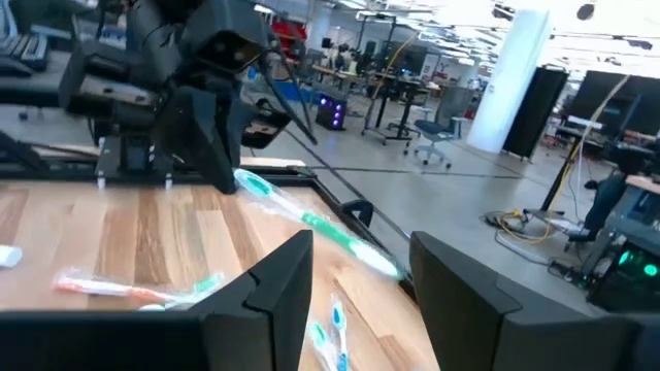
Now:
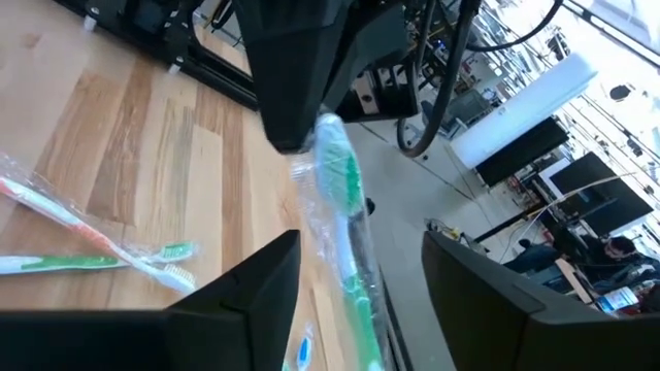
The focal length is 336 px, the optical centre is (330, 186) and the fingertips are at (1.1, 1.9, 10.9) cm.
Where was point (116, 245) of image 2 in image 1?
[160, 294]
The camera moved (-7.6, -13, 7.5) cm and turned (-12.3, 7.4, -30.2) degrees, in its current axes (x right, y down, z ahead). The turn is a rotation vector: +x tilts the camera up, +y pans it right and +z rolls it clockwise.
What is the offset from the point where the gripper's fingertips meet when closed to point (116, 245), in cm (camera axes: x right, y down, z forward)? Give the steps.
In image 1: (160, 294)
Lens distortion: small
Without the rotation = (160, 294) rotated by (12.3, -7.4, 30.2) degrees = (91, 111)
Parallax in y = 111 - 245 = -134 px
Pixels from centre = 111 - 186 = -75 px
Depth = (focal length · move down - pixels from centre · move ahead) / parallax = (336 · (-13) - (-75) · 7.5) / (-134) = (-4368 - (-562.5)) / (-134) = -3805.5 / (-134) = 28.4 cm
Right of the camera ≈ -18.3 cm
Down from the camera ≈ 5.1 cm
Offset = (right, down, depth) - fingertips = (-18.3, 5.1, 28.4) - (1.1, 1.9, 10.9) = (-19.4, 3.2, 17.5) cm
Would the fingertips close on that exact spot? no
